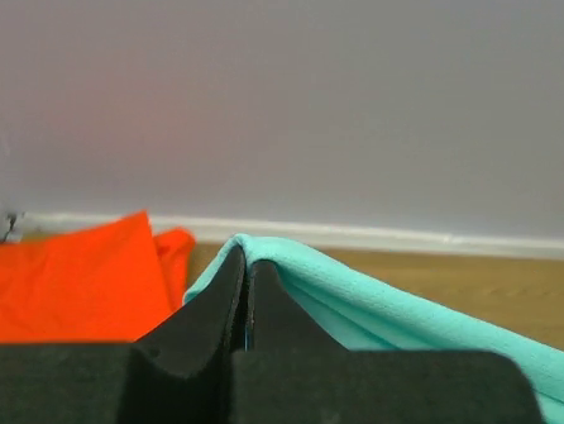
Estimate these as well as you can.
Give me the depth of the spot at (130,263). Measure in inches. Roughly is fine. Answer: 20 in.
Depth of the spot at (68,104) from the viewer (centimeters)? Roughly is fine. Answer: 56 cm.
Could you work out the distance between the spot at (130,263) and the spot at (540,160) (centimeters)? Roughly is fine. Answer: 49 cm.
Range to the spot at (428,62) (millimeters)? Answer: 518 mm.
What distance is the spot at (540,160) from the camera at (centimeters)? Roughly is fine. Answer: 60 cm.
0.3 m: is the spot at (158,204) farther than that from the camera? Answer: Yes.
